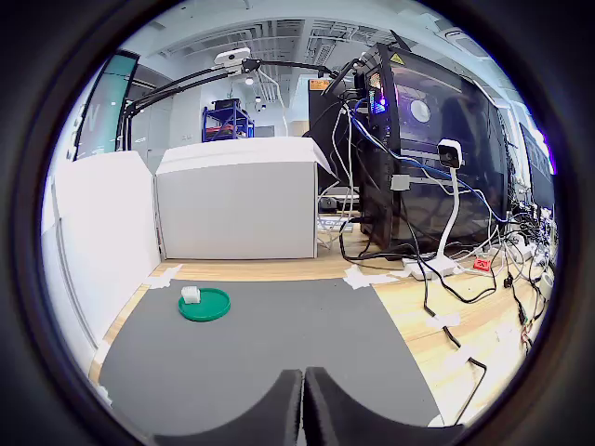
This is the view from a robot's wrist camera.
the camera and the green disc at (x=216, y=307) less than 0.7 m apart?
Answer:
yes
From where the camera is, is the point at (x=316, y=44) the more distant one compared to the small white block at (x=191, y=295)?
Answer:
yes
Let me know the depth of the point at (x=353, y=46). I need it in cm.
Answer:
It's roughly 335.0 cm from the lens.
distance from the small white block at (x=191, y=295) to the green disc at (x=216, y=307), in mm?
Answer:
Straight line: 45 mm.
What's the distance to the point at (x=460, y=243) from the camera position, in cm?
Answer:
The point at (x=460, y=243) sits about 51.5 cm away.
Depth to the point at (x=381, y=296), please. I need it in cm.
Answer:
Depth: 37.4 cm.
